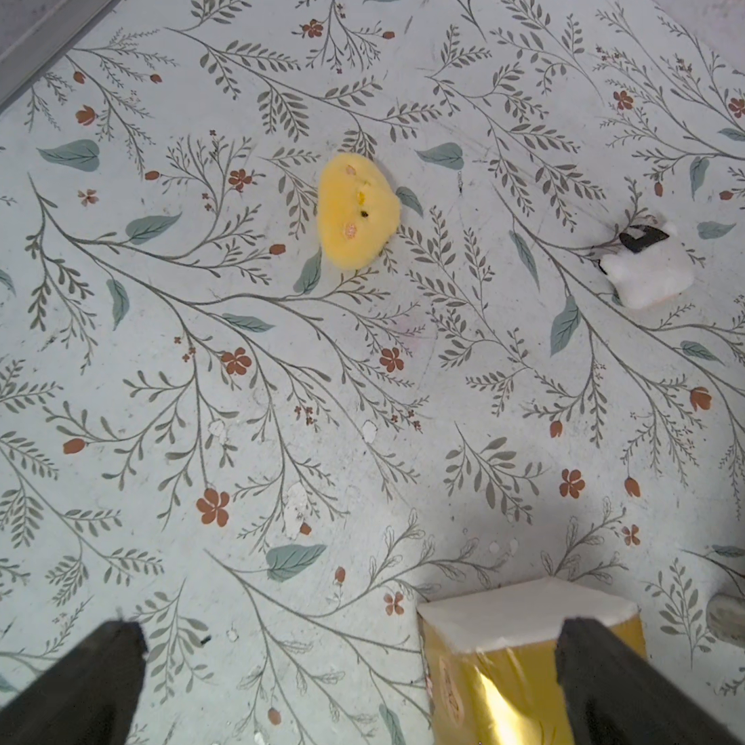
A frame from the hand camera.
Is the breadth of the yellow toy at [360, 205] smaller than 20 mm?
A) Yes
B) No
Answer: B) No
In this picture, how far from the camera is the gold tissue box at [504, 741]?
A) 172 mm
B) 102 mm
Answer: A) 172 mm
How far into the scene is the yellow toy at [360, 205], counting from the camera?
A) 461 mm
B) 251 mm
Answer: B) 251 mm
